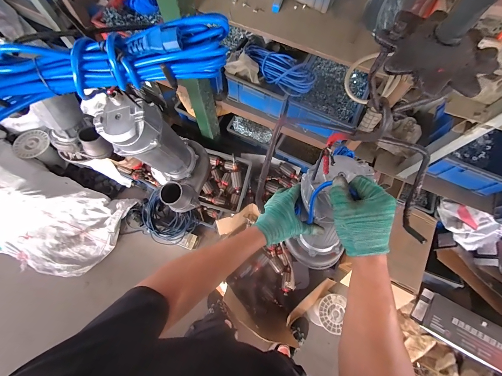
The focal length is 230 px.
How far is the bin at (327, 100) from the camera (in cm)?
107.4
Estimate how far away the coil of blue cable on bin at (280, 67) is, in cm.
99.7
